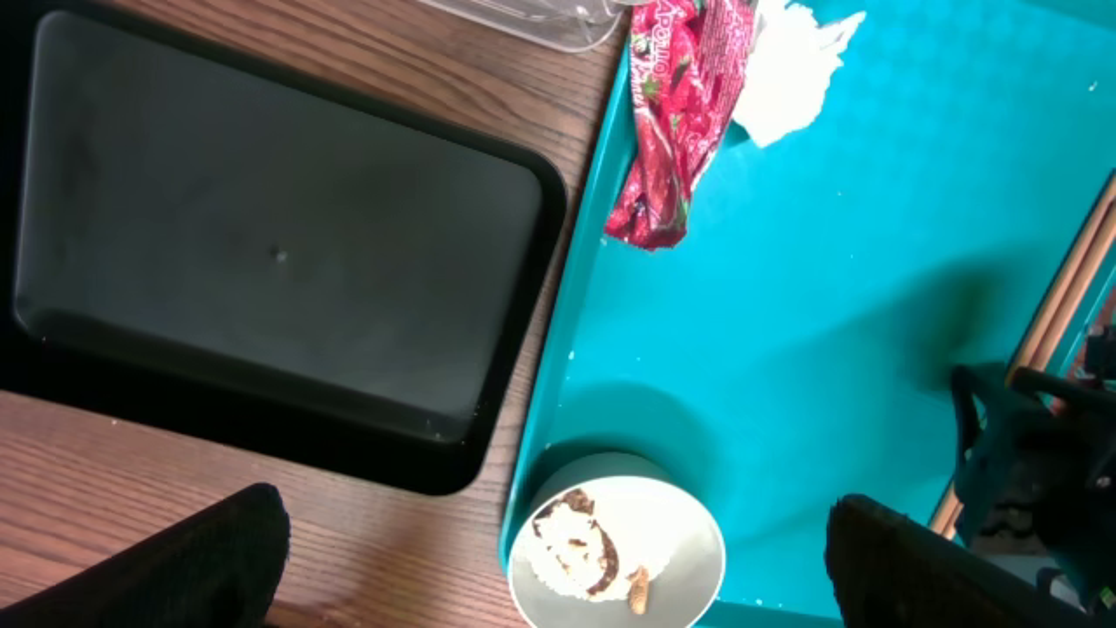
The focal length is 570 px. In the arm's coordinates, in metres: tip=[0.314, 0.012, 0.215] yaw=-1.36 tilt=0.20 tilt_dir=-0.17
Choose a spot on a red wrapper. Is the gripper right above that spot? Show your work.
Red wrapper: pixel (691, 34)
Going straight down, the gripper lands at: (527, 271)
Offset right in the image ≈ 0.074 m
Offset up in the image ≈ 0.114 m
Image right, in the arm's axes = (cos(yaw), sin(yaw)) = (cos(-1.36), sin(-1.36)) = (0.209, -0.978)
Image up, in the arm's axes = (-sin(yaw), cos(yaw)) = (0.978, 0.209)
Move = offset right · image right + offset up · image up = 0.074 · (0.209, -0.978) + 0.114 · (0.978, 0.209) = (0.127, -0.049) m
New position = tip + move = (0.314, 0.012) + (0.127, -0.049) = (0.441, -0.037) m
Distance to move = √(0.127² + (-0.049)²) = 0.136 m
Lined up (within 0.02 m)? 0.136 ≥ 0.02, so no
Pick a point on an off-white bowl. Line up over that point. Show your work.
Off-white bowl: pixel (614, 477)
Going straight down, the gripper lands at: (527, 271)
Offset right in the image ≈ 0.047 m
Offset up in the image ≈ -0.107 m
Image right, in the arm's axes = (cos(yaw), sin(yaw)) = (cos(-1.36), sin(-1.36)) = (0.209, -0.978)
Image up, in the arm's axes = (-sin(yaw), cos(yaw)) = (0.978, 0.209)
Move = offset right · image right + offset up · image up = 0.047 · (0.209, -0.978) + (-0.107) · (0.978, 0.209) = (-0.095, -0.068) m
New position = tip + move = (0.314, 0.012) + (-0.095, -0.068) = (0.219, -0.056) m
Distance to move = √((-0.095)² + (-0.068)²) = 0.117 m
Lined up before moving (within 0.02 m)? 0.117 ≥ 0.02, so no
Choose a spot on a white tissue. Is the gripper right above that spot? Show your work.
White tissue: pixel (792, 67)
Going straight down, the gripper lands at: (527, 271)
Offset right in the image ≈ 0.120 m
Offset up in the image ≈ 0.100 m
Image right, in the arm's axes = (cos(yaw), sin(yaw)) = (cos(-1.36), sin(-1.36)) = (0.209, -0.978)
Image up, in the arm's axes = (-sin(yaw), cos(yaw)) = (0.978, 0.209)
Move = offset right · image right + offset up · image up = 0.120 · (0.209, -0.978) + 0.100 · (0.978, 0.209) = (0.123, -0.096) m
New position = tip + move = (0.314, 0.012) + (0.123, -0.096) = (0.437, -0.084) m
Distance to move = √(0.123² + (-0.096)²) = 0.156 m
Lined up (within 0.02 m)? 0.156 ≥ 0.02, so no
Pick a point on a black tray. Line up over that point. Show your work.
Black tray: pixel (276, 241)
Going straight down, the gripper lands at: (527, 271)
Offset right in the image ≈ -0.132 m
Offset up in the image ≈ 0.016 m
Image right, in the arm's axes = (cos(yaw), sin(yaw)) = (cos(-1.36), sin(-1.36)) = (0.209, -0.978)
Image up, in the arm's axes = (-sin(yaw), cos(yaw)) = (0.978, 0.209)
Move = offset right · image right + offset up · image up = -0.132 · (0.209, -0.978) + 0.016 · (0.978, 0.209) = (-0.012, 0.132) m
New position = tip + move = (0.314, 0.012) + (-0.012, 0.132) = (0.302, 0.144) m
Distance to move = √((-0.012)² + 0.132²) = 0.133 m
Lined up before moving (within 0.02 m)? 0.133 ≥ 0.02, so no
